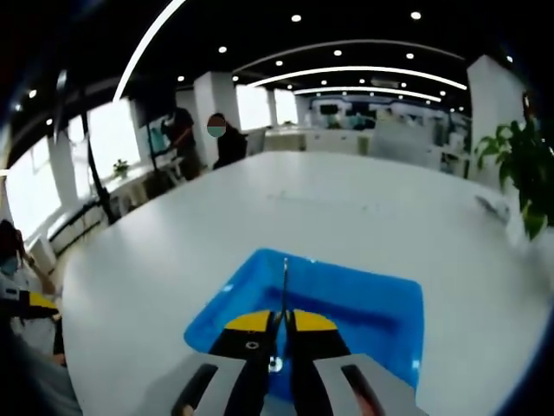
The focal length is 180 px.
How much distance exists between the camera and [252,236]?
1.016ft

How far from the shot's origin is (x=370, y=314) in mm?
154

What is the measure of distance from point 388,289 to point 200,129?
4.380 meters

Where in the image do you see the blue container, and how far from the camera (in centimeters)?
(363, 304), 15.4 centimeters

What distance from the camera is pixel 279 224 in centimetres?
33.1

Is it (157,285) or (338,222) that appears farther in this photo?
(338,222)

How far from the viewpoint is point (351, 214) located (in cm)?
33.7

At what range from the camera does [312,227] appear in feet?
1.029

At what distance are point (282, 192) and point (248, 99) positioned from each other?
501.7 centimetres

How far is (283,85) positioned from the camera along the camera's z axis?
4551 mm

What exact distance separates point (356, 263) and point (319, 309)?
9.1cm

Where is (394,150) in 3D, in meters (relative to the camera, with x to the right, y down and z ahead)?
(0.886, -0.545, 1.143)

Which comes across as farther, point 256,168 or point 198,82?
point 198,82

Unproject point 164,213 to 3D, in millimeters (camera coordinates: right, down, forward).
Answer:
(-325, -20, 442)

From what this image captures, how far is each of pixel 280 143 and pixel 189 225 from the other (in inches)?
121.82

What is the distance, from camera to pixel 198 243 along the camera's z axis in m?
0.303

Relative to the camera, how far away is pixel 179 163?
2.018 meters

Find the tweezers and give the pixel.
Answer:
(284,286)

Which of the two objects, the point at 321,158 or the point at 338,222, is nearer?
the point at 338,222
